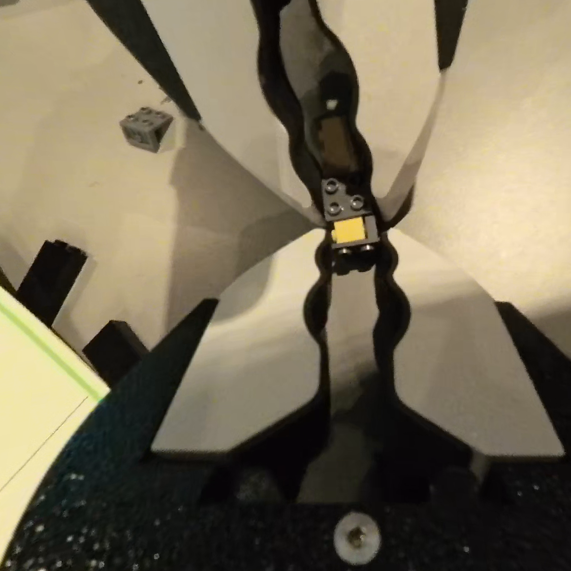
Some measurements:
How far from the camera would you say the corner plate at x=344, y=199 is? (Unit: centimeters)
13.2 cm.

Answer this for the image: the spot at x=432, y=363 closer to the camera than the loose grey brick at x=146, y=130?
Yes.

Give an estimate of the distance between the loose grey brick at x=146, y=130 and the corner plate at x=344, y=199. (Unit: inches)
3.8 in.

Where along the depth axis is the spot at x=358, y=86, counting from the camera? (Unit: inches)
3.9 in.

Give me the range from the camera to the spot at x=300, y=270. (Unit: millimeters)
106 mm.

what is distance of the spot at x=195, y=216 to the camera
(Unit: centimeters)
17.3 cm.

